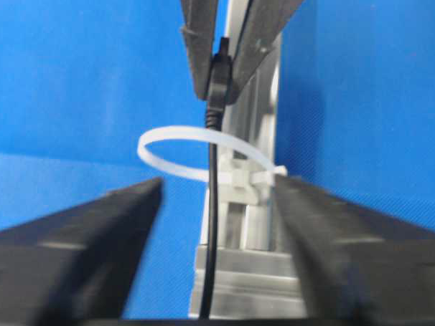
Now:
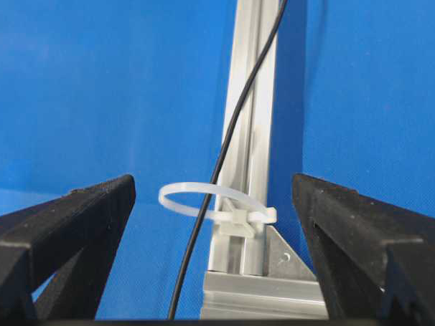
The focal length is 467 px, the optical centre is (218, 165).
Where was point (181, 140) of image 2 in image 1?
[169, 91]
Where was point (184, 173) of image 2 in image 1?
hidden
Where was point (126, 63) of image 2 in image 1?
[106, 2]
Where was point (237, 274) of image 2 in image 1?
[237, 249]
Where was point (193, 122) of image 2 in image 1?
[184, 71]
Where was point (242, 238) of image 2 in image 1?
[244, 204]
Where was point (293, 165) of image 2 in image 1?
[303, 122]
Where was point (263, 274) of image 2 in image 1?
[269, 247]
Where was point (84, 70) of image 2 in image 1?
[55, 10]
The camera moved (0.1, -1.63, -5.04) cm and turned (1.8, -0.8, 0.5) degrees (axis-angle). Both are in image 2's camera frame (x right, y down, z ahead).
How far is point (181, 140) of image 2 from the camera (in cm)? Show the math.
In image 1: (169, 91)
Lens distortion: small
Corrected for the turn = (169, 91) rotated by (-1.8, 0.8, -0.5) degrees = (175, 106)
Disparity in y = 106 - 140 = -34 px
Pixels from centre = 106 - 165 = -59 px
Depth = (focal length × move down - pixels from centre × move ahead) / disparity = (467 × (-1.63) - (-59) × (-5.04)) / (-34) = (-761.21 - 297.36) / (-34) = -1058.57 / (-34) = 31.1 cm
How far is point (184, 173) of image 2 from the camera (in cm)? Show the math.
In image 1: hidden, so can't triangulate
Depth ≈ 30.6 cm
